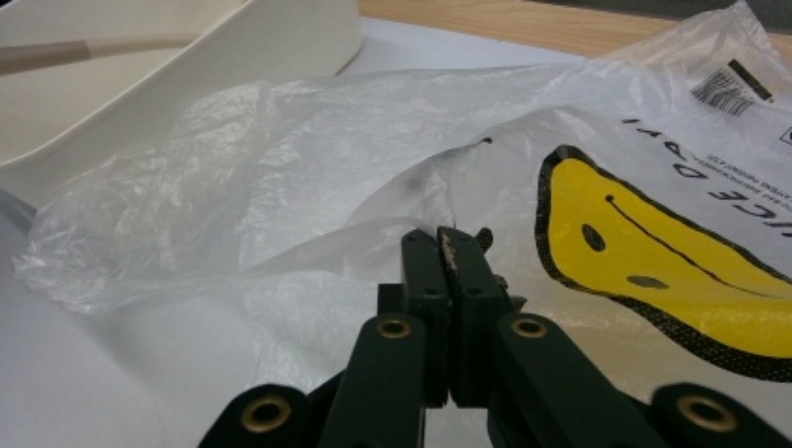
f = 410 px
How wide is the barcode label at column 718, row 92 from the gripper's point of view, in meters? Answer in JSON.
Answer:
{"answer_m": 0.028}
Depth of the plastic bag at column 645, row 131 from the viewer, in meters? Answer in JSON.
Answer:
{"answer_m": 0.242}
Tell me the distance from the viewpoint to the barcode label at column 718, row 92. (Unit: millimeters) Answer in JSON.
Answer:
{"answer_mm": 242}
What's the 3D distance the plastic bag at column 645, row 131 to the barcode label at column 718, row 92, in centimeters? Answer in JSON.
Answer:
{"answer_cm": 5.0}
